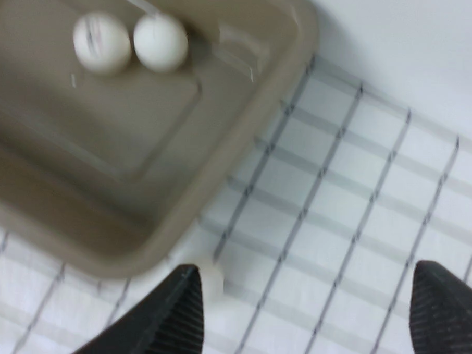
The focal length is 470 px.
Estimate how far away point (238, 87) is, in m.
0.381
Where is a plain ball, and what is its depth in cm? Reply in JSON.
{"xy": [159, 32], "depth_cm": 35.9}
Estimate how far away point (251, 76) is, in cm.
38.2
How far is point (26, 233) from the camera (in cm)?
27.9
